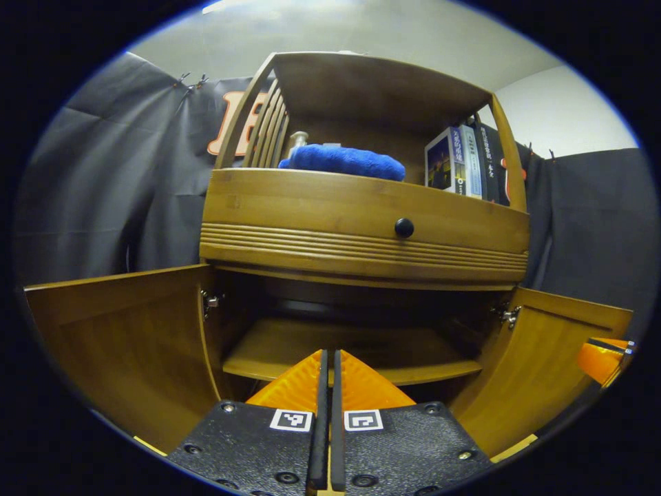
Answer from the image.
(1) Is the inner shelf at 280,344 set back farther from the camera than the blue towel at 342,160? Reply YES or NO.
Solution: YES
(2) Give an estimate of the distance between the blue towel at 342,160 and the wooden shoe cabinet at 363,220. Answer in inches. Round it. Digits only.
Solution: 4
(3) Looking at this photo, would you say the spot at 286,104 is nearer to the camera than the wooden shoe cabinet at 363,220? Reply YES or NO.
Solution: NO
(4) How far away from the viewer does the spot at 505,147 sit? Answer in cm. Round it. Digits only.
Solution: 30
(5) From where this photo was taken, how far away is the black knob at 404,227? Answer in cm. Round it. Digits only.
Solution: 26
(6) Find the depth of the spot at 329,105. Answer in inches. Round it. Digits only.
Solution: 21
